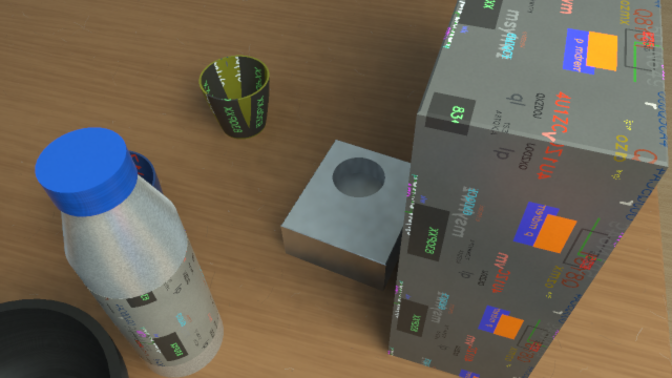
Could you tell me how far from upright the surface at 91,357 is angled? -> 30 deg
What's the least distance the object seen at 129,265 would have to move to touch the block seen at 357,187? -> 5.2 centimeters
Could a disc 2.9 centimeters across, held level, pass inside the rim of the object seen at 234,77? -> yes
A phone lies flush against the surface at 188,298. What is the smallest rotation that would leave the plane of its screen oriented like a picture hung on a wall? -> 0 deg
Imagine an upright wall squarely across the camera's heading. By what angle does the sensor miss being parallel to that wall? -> 51 deg
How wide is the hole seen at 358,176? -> 3.1 centimeters
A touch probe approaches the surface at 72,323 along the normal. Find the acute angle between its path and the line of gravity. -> 86 deg
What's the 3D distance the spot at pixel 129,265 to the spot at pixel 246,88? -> 21.9 centimeters
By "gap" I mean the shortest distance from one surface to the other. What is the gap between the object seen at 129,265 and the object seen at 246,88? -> 11.8 centimeters
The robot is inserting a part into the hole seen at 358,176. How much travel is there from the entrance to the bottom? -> 1.5 centimeters
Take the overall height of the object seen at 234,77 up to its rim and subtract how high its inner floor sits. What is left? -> 3.6 centimeters
